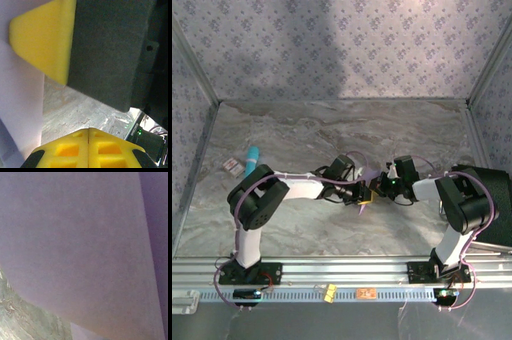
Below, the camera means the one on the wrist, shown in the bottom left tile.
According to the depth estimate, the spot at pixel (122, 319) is 8.0cm from the camera.
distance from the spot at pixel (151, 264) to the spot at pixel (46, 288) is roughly 7.1cm
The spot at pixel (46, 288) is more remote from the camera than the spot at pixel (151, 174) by 6.1cm.
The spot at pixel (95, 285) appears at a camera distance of 8.7cm.
